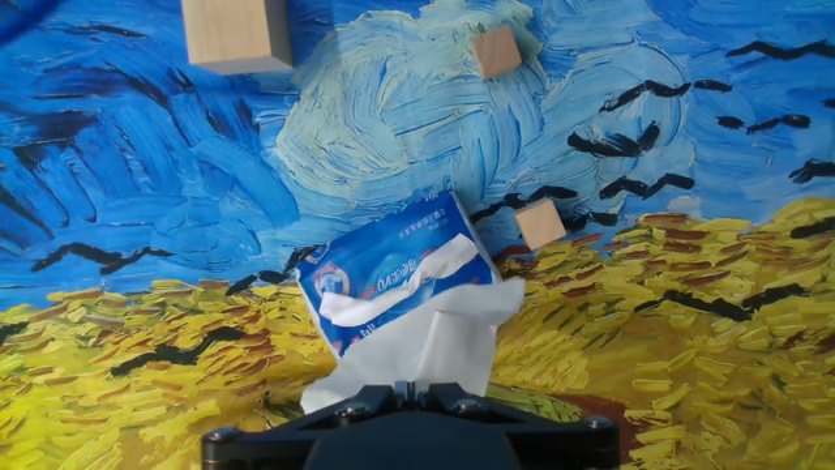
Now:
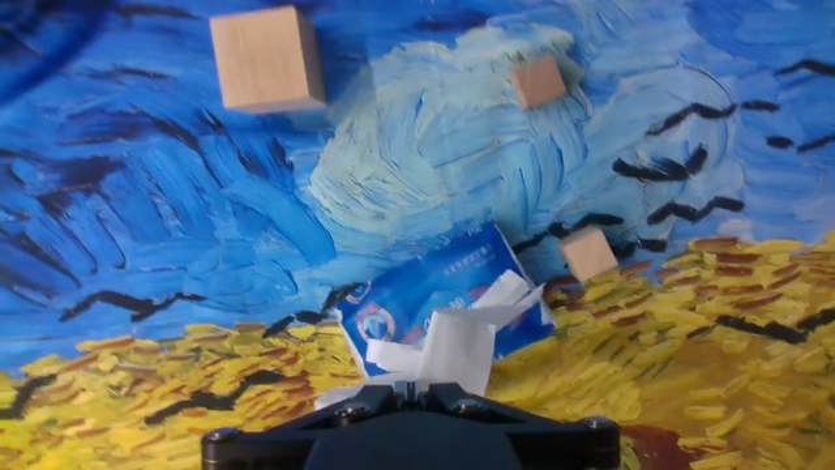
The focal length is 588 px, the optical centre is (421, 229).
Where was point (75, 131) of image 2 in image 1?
[50, 85]
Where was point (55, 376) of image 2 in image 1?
[26, 325]
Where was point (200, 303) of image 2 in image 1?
[166, 259]
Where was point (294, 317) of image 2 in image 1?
[257, 277]
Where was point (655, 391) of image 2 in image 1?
[603, 361]
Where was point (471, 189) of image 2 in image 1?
[431, 158]
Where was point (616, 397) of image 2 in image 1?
[565, 366]
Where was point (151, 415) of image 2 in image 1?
[117, 366]
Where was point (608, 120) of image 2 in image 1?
[565, 95]
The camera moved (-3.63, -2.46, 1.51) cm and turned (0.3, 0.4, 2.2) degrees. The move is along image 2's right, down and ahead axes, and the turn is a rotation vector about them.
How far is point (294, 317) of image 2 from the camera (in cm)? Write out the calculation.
Match in image 1: (257, 277)
Lens distortion: small
Without the rotation = (257, 277) rotated by (-0.3, -0.4, -2.2) degrees = (255, 287)
Parallax in x = 255 - 294 = -39 px
Pixels from centre = 255 - 421 = -166 px
Depth = (focal length * move right - pixels from centre * move ahead) / parallax = (588 * (-3.63) - (-166) * 1.51) / (-39) = (-2134.44 - (-250.66)) / (-39) = -1883.78 / (-39) = 48.3 cm
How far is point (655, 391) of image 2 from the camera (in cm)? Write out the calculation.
Match in image 1: (603, 361)
Lens distortion: small
Without the rotation = (603, 361) rotated by (-0.3, -0.4, -2.2) degrees = (604, 357)
Parallax in x = 604 - 655 = -51 px
Pixels from centre = 604 - 421 = 183 px
Depth = (focal length * move right - pixels from centre * move ahead) / parallax = (588 * (-3.63) - 183 * 1.51) / (-51) = (-2134.44 - 276.33) / (-51) = -2410.77 / (-51) = 47.3 cm
